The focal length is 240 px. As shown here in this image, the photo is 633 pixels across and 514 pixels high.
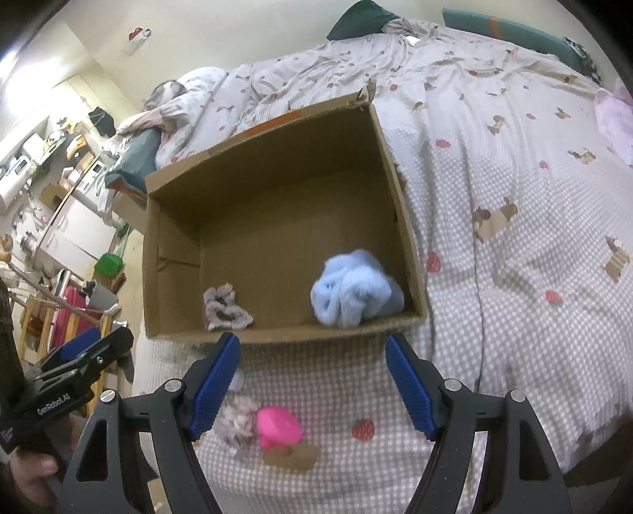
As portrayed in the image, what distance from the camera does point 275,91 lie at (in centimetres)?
73.9

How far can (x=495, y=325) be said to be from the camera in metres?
0.167

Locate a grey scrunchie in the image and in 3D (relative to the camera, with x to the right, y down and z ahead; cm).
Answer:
(226,307), at (-11.3, 4.2, 29.4)

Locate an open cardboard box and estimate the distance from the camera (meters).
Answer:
(174, 222), 0.291 meters

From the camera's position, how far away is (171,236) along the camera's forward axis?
28.4 cm

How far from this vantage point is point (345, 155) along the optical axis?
24.5 centimetres

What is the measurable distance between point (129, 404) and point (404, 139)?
41.4 cm

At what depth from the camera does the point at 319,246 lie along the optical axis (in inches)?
10.85

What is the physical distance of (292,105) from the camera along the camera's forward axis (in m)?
0.554

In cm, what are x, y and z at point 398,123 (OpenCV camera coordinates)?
(14.2, -25.5, 33.5)

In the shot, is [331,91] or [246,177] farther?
[331,91]

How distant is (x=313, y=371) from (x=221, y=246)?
0.212m

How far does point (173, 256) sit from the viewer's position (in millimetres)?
285

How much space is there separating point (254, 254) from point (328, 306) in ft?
0.516

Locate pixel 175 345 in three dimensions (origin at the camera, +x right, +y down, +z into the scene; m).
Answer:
(-0.195, 0.100, 0.292)

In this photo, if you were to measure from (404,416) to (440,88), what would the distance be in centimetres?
63.3

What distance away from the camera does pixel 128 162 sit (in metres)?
0.440

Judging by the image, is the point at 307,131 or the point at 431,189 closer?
the point at 307,131

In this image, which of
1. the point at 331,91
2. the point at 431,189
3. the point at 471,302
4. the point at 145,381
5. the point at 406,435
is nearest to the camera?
the point at 406,435

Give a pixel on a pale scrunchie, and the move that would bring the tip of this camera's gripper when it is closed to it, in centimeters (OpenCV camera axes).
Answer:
(239, 421), offset (-7.3, 10.5, 6.6)
